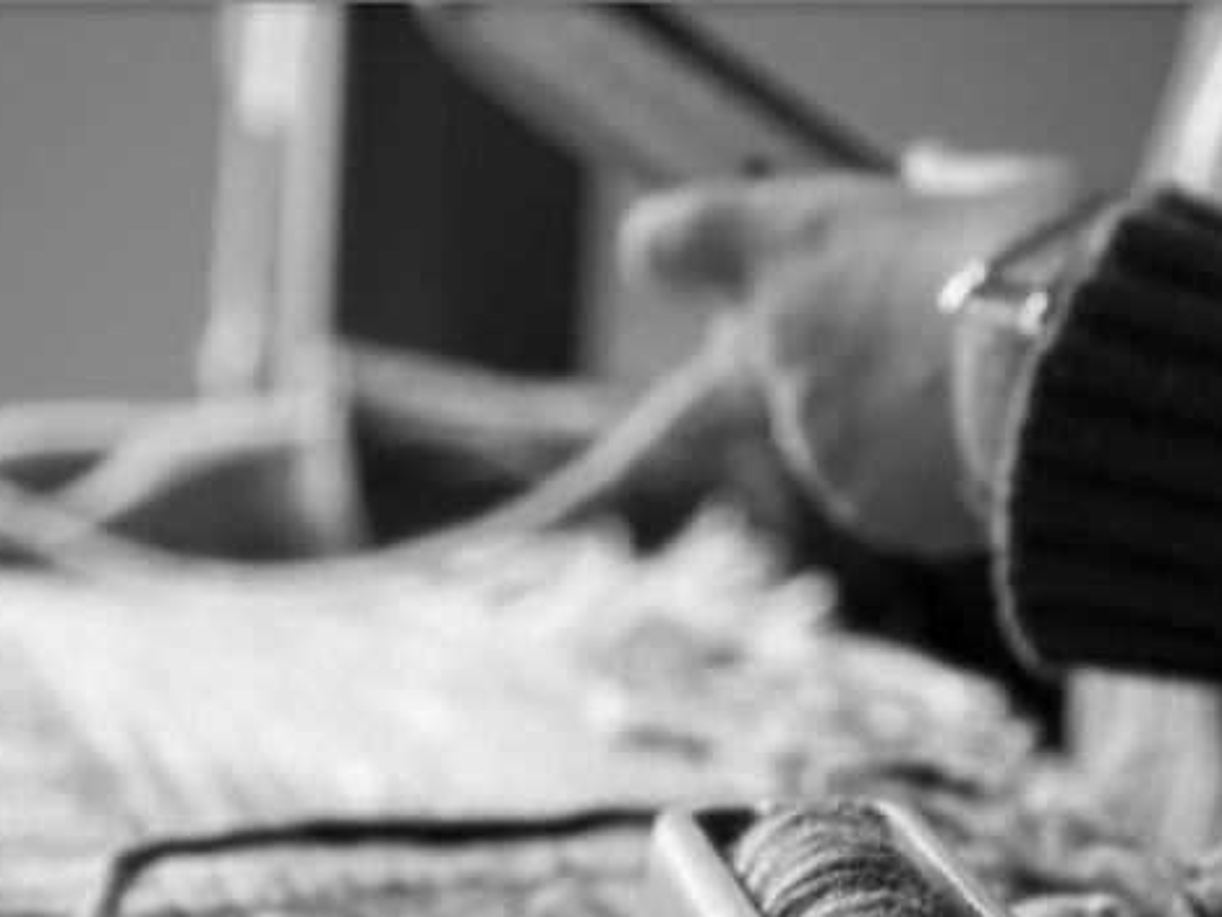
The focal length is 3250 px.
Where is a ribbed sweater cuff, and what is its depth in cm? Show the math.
Pixel: (1158, 442)
Edges: (1105, 662), (1210, 207)
Apparent span = sqrt((1210 - 1105)^2 + (662 - 207)^2) = 467 px
Physical span: about 9.0 cm
Depth = focal length * physical span / apparent span = 3250 * 9.0 / 467 = 62.6 cm
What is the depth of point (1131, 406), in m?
0.62
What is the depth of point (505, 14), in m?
0.91
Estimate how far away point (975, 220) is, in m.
0.77
